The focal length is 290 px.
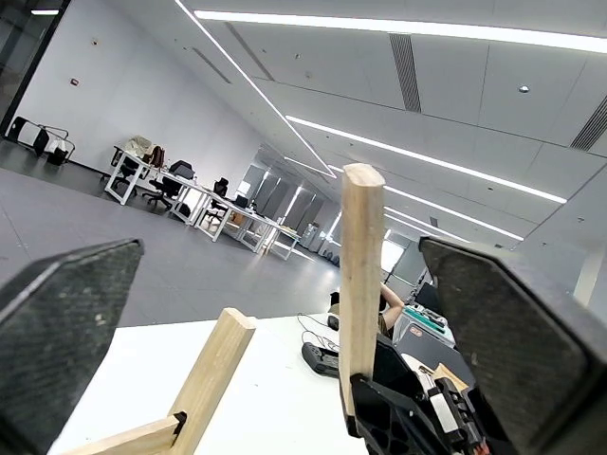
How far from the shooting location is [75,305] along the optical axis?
6.2 cm

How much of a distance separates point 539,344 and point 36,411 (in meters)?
0.090

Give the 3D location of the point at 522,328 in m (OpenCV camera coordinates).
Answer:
(0.042, 0.017, 0.054)

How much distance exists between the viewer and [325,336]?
3.483ft

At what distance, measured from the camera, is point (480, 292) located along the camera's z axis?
0.066 metres

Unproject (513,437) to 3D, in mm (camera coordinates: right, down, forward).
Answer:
(42, 39, 57)

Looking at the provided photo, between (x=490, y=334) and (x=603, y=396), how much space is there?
23mm

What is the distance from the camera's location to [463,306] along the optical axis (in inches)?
2.89

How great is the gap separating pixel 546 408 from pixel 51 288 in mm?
93

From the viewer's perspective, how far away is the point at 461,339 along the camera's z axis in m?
0.075

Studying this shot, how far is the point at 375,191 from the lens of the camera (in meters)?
0.120

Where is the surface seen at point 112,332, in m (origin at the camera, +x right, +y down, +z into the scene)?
(-0.052, 0.026, 0.080)

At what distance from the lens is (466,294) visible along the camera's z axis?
0.072m

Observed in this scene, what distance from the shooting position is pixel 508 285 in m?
0.057

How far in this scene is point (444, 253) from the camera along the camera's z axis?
8.1 cm

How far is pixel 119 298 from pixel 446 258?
3.67 inches

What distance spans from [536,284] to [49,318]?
3.66 inches

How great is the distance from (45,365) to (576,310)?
0.315 feet
